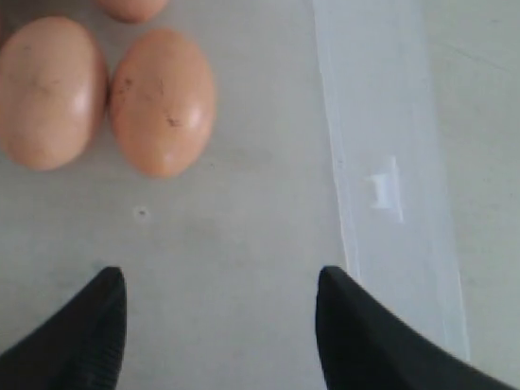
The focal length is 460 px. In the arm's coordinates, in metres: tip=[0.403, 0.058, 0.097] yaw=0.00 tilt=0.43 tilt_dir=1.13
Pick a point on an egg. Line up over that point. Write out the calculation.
Egg: at (45, 89)
Spot straight below the gripper: (180, 247)
Gap right in the image: about -0.054 m
Gap up in the image: about 0.062 m
Image right, in the arm's axes = (cos(yaw), sin(yaw)) = (cos(0.00), sin(0.00)) = (1.000, 0.000)
Image up, in the arm's axes = (-sin(yaw), cos(yaw)) = (0.000, 1.000)
Move = gap right * image right + gap up * image up = -0.054 * (1.000, 0.000) + 0.062 * (0.000, 1.000) = (-0.054, 0.062) m
Target = tip + move = (0.403, 0.058) + (-0.054, 0.062) = (0.349, 0.120) m
Length of the move = sqrt((-0.054)^2 + 0.062^2) = 0.082 m
Lined up already (within 0.02 m)? 0.082 >= 0.02, so no
